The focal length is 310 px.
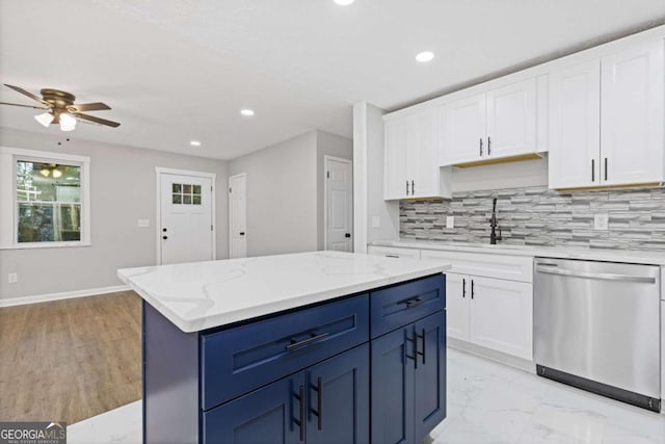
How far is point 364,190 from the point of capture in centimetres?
338

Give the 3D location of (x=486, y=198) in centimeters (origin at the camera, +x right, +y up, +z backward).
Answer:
(150, 23, -305)

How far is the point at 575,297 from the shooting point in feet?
6.87

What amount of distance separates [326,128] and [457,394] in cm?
352

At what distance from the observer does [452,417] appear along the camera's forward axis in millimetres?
1812

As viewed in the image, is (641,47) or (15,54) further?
(15,54)

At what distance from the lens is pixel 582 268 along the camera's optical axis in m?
2.06

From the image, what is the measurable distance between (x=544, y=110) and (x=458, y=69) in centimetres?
76

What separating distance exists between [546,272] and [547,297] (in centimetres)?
18

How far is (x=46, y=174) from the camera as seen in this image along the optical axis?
4684mm

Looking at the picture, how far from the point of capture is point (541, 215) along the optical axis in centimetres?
270

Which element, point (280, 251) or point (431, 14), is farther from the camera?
point (280, 251)

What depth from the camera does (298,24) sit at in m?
2.10

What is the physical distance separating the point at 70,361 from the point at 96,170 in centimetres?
352

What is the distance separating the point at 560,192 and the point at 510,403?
5.60 ft

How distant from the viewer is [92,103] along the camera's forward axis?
3123 mm

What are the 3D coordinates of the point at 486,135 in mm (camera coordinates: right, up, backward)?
(1353, 756, -2752)

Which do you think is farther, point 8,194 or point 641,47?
point 8,194

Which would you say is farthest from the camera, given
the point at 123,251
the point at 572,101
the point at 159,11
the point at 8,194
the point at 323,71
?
the point at 123,251

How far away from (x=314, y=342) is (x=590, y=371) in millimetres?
2109

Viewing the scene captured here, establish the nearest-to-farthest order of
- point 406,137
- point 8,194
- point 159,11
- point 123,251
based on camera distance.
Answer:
point 159,11 < point 406,137 < point 8,194 < point 123,251

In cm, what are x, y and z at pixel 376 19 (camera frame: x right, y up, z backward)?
(29, 132, -204)

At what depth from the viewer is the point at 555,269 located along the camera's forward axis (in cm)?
216
